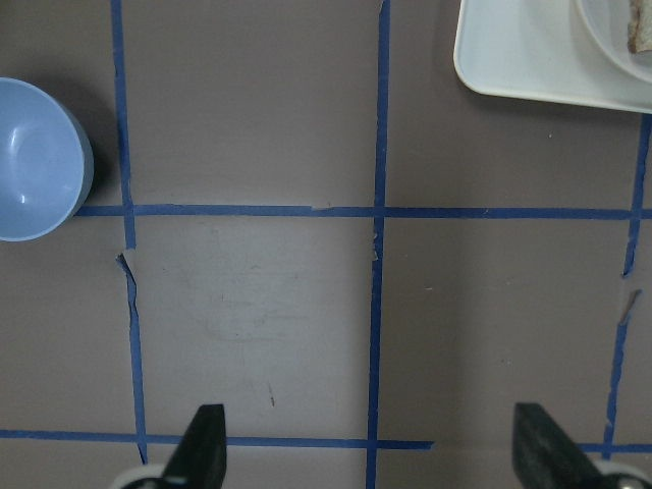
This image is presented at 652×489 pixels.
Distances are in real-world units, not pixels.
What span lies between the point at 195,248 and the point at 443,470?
340 millimetres

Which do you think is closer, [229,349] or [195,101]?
[195,101]

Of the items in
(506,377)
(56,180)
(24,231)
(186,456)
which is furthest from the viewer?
(506,377)

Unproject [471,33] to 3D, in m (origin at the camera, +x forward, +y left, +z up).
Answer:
(0.416, -0.125, 0.188)

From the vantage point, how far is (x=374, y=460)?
0.49m

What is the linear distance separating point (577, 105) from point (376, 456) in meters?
0.39

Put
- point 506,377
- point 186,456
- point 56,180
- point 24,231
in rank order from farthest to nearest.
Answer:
point 506,377
point 56,180
point 24,231
point 186,456

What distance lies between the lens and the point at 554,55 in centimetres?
41.8

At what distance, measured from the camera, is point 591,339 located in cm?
46.0

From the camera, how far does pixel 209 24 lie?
0.42 meters

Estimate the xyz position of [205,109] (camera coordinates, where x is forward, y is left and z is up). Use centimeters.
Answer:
(43.5, 11.4, 12.6)

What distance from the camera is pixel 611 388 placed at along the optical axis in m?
0.47

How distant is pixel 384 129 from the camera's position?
43.4 cm

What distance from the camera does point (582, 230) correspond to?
44.3 cm

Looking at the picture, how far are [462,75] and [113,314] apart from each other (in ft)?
1.31

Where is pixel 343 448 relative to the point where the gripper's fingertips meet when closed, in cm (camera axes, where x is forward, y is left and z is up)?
(32.8, -0.3, -15.2)

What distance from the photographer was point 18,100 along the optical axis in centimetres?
40.9

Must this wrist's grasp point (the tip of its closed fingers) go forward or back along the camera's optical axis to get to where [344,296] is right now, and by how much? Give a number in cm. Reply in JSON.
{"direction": "forward", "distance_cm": 30.1}

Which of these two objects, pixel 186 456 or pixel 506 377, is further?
pixel 506 377

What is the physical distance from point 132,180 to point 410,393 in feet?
1.12

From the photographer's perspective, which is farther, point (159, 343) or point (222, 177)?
point (159, 343)

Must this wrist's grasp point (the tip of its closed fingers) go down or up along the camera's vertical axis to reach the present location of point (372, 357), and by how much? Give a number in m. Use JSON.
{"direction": "down", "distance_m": 0.053}

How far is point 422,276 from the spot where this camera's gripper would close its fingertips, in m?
0.31

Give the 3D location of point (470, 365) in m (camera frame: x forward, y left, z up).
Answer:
(0.469, -0.140, -0.118)

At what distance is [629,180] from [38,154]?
0.55m

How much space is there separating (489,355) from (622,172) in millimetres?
211

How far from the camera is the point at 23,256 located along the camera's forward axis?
46.2 centimetres
